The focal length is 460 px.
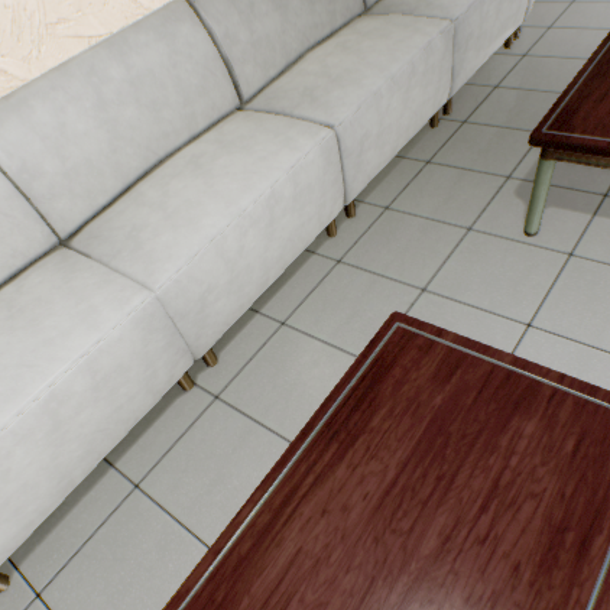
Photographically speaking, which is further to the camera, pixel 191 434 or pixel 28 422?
pixel 191 434

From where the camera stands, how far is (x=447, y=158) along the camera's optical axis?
303cm

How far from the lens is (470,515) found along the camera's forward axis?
3.39 ft

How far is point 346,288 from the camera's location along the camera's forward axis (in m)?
2.40

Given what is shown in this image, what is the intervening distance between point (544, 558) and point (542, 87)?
3357 mm

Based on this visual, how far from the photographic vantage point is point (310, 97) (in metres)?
2.51

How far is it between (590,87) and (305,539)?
2.31 metres

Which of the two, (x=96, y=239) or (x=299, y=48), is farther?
(x=299, y=48)

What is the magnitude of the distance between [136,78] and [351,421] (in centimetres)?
182

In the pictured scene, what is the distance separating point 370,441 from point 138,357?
99 centimetres

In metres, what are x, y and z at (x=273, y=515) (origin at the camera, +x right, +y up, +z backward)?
(-0.08, -0.54, -1.12)

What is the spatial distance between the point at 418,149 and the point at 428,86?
38 cm

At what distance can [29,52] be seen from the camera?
2.01 meters

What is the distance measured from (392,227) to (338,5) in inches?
55.3

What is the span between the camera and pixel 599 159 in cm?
200

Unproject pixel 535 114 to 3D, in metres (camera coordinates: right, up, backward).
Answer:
(1.48, 1.20, -3.18)

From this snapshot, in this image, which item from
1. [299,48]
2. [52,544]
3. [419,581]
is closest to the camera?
[419,581]

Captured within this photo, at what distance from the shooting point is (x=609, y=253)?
2.23 meters

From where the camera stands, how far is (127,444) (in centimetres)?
198

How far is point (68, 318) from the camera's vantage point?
65.5 inches

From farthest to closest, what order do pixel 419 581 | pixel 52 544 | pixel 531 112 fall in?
pixel 531 112 → pixel 52 544 → pixel 419 581

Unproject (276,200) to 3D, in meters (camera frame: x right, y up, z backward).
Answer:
(-0.13, 0.45, -2.12)
